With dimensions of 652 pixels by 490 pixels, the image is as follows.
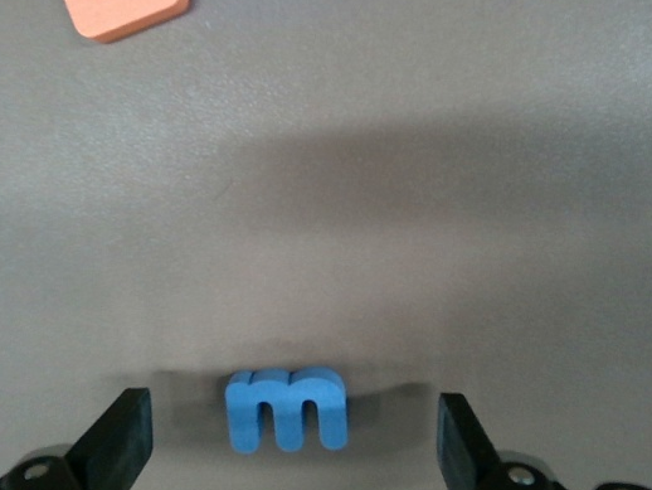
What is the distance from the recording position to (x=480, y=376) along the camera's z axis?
6.05 inches

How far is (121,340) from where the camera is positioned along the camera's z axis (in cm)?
15.6

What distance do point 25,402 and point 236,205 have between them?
0.098 metres

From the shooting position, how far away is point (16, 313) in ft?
0.511

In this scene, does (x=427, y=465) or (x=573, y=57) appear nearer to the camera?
(x=573, y=57)

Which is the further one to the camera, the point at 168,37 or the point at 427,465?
the point at 427,465

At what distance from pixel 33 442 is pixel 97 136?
105 millimetres

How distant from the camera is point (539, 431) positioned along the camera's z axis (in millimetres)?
156

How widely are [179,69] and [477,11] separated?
0.086 metres

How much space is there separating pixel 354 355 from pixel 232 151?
7.3 cm

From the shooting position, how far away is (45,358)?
0.520ft

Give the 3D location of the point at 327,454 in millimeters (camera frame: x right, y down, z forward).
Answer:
(1, 68, 161)

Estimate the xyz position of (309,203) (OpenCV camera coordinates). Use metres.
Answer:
(-0.005, -0.012, 0.146)

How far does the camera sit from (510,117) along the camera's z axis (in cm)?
13.9

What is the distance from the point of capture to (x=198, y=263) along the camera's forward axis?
0.150m

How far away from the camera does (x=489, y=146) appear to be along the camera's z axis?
14.0 centimetres

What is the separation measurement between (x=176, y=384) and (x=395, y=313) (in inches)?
2.92

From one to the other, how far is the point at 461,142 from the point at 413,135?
14 millimetres

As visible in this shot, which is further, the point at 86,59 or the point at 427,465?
the point at 427,465

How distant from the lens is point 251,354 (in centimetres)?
15.6

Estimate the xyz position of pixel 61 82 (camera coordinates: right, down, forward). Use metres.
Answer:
(-0.078, -0.048, 0.141)
